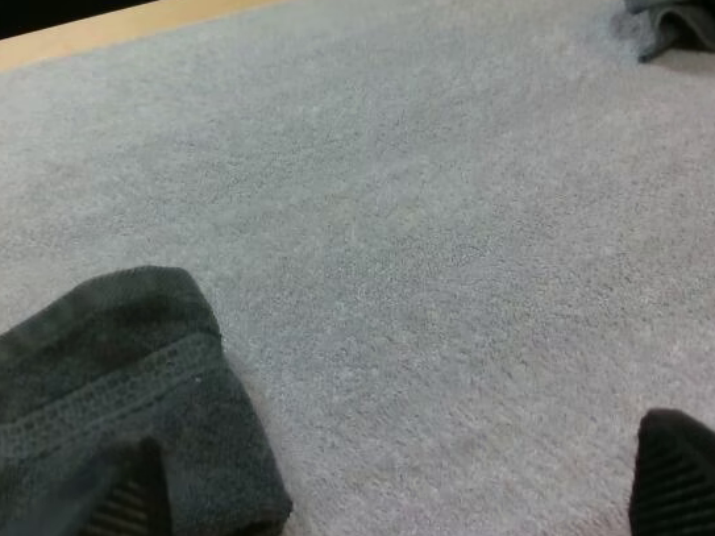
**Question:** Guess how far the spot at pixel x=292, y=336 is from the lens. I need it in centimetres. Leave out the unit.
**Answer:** 41.0

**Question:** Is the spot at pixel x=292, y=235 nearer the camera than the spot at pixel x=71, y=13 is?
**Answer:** yep

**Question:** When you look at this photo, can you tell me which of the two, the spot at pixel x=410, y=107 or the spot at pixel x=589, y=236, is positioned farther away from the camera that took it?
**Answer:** spot at pixel x=410, y=107

